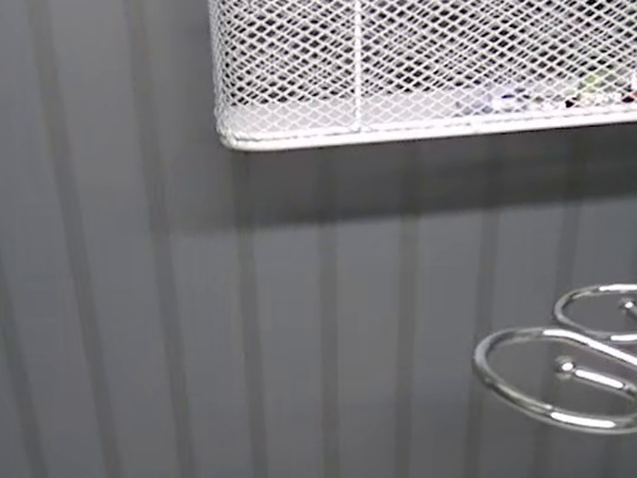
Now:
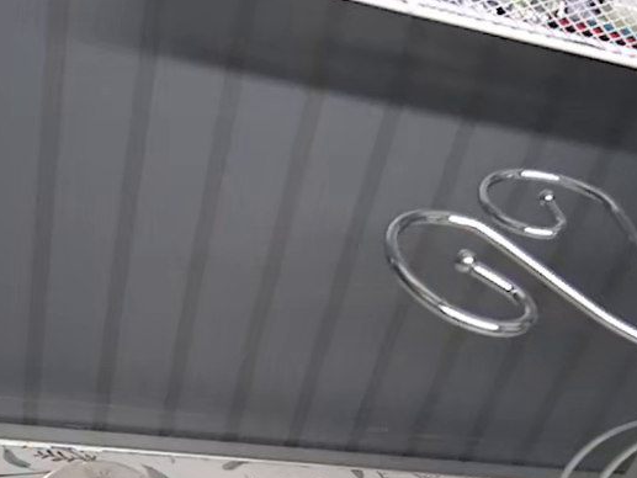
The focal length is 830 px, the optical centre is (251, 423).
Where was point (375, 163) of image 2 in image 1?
[485, 267]
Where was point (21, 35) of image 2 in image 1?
[129, 246]
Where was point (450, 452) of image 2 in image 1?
out of view
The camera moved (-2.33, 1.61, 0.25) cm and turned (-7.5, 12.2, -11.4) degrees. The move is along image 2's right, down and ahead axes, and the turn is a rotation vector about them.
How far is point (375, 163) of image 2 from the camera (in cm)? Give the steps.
Same point in image 1: (485, 267)
Lens distortion: small, but non-square pixels can throw off triangulation
Estimated depth ≈ 59.4 cm
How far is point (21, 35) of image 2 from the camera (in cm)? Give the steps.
Same point in image 1: (129, 246)
Lens distortion: small, but non-square pixels can throw off triangulation
Estimated depth ≈ 51.1 cm
